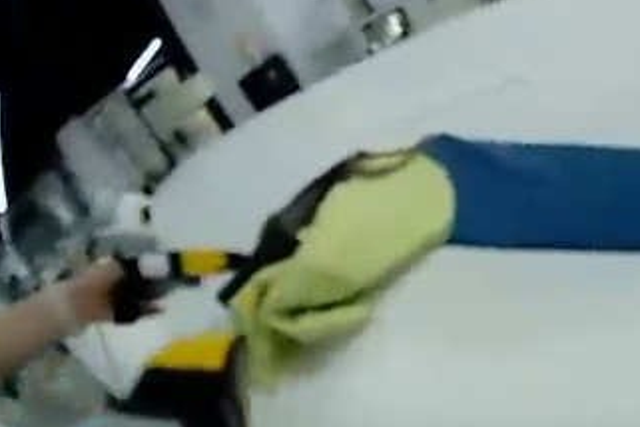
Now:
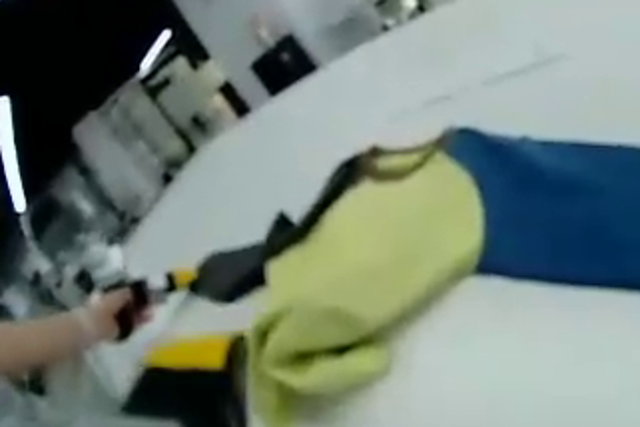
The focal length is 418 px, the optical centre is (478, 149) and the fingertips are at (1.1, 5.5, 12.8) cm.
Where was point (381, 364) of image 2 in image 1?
[366, 315]
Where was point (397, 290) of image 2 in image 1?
[380, 258]
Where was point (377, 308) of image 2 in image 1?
[362, 272]
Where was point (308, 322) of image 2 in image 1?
[301, 283]
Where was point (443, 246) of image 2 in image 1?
[420, 224]
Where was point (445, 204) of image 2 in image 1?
[422, 193]
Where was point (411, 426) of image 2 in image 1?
[396, 369]
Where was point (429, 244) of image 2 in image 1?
[408, 223]
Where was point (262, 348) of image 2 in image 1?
[260, 301]
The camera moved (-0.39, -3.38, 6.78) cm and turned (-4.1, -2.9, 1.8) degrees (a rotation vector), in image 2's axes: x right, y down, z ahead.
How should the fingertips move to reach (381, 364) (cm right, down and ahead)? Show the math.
Match in image 1: (366, 315)
Lens distortion: too large to triangulate
Estimated depth ≈ 26.6 cm
Right of the camera ≈ -6.9 cm
Down from the camera ≈ 15.4 cm
Offset = (right, down, depth) − fingertips = (-6.9, 15.4, 26.6) − (1.1, 5.5, 12.8) = (-8.0, 9.9, 13.8) cm
Is that point where the fingertips would close? no
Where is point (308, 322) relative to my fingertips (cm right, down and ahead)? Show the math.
Match in image 1: (301, 283)
Lens distortion: too large to triangulate
Estimated depth ≈ 27.1 cm
Right of the camera ≈ -12.5 cm
Down from the camera ≈ 12.7 cm
Offset = (right, down, depth) − fingertips = (-12.5, 12.7, 27.1) − (1.1, 5.5, 12.8) = (-13.6, 7.2, 14.3) cm
Is that point where the fingertips would close? no
